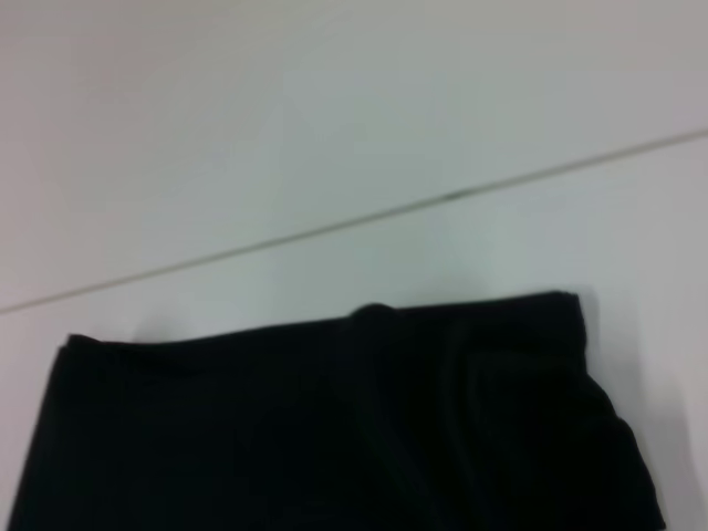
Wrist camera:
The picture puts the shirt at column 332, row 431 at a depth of 286 mm.
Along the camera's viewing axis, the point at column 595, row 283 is 267 mm out.
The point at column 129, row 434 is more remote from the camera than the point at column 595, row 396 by 94 mm.
